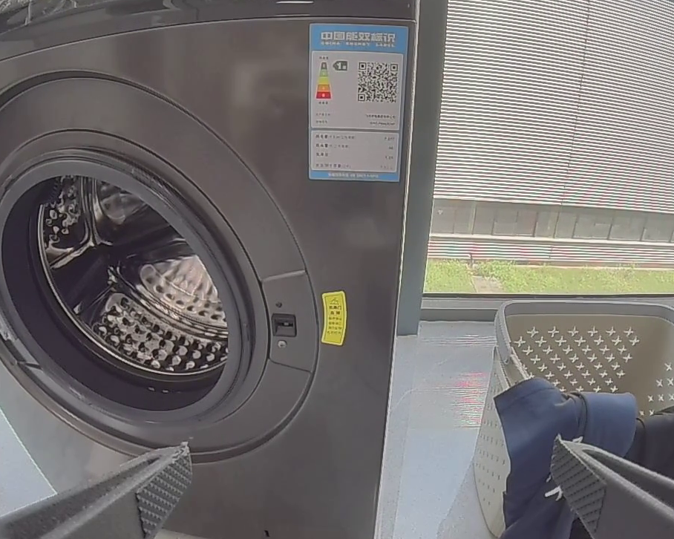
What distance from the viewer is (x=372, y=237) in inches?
11.55

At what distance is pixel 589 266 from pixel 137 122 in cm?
133.5

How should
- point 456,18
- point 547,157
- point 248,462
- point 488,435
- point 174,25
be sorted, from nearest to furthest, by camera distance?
point 174,25 → point 248,462 → point 488,435 → point 456,18 → point 547,157

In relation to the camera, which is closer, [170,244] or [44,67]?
[44,67]

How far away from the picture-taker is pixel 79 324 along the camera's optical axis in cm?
47.7

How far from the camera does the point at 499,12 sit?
82.6cm

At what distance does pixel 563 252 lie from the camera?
1124 mm

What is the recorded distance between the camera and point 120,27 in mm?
234

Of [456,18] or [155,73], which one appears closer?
[155,73]

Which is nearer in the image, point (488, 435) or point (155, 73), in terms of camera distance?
point (155, 73)

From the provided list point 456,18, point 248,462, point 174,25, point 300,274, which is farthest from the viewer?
point 456,18

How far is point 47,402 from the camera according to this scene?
1.468ft

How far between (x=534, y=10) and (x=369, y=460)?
110.0cm

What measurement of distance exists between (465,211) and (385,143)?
89.4 cm

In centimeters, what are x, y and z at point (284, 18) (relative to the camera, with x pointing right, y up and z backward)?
(-3.7, 16.7, -22.7)

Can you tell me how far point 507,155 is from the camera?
99.8 centimetres

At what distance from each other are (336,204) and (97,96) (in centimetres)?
21.5

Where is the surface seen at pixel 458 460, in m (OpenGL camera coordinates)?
(0.240, -0.390, -0.709)

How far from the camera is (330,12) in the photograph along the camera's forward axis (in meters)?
0.224

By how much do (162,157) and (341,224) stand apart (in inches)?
6.15

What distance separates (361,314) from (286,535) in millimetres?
425

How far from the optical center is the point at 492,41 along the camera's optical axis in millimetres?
864

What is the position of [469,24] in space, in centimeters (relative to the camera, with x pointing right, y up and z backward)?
(33.6, 63.7, -84.9)
